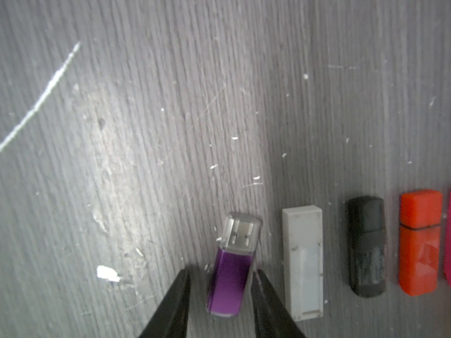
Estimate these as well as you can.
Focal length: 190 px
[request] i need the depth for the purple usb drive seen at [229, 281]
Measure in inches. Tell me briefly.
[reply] Its depth is about 3.6 inches.
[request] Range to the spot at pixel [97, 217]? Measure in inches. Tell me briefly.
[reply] The spot at pixel [97, 217] sits about 3.4 inches away.
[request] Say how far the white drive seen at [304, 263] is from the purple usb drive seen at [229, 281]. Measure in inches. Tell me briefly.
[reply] About 1.5 inches, straight-line.
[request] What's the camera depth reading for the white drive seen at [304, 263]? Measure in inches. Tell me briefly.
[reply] Estimated at 3.6 inches.
